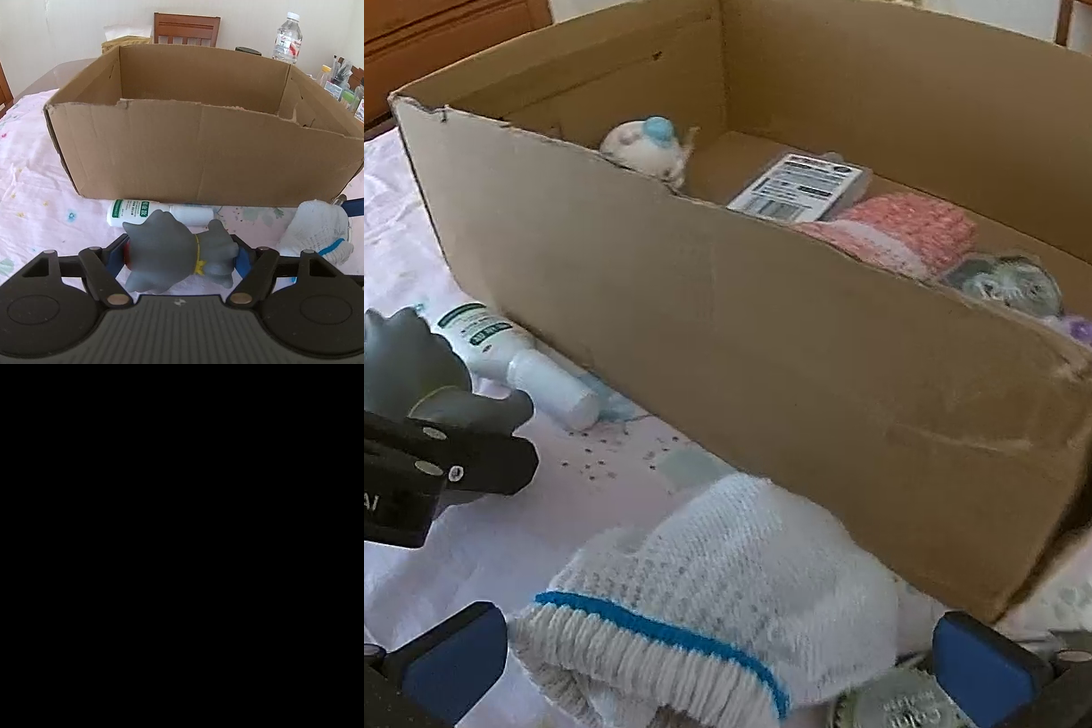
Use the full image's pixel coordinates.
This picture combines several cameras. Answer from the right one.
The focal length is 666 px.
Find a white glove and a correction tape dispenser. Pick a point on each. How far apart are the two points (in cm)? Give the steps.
White glove: pixel (709, 613), depth: about 14.0 cm
Correction tape dispenser: pixel (900, 727), depth: about 15.8 cm
Gap in the image plane: about 6.1 cm
Depth gap = 15.8 - 14.0 = 1.8 cm
Distance = sqrt(gap in the image plane^2 + depth gap^2) = sqrt(6.1^2 + 1.8^2) = 6.4 cm
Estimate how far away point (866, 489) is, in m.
0.172
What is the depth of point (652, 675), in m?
0.135
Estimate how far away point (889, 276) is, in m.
0.119
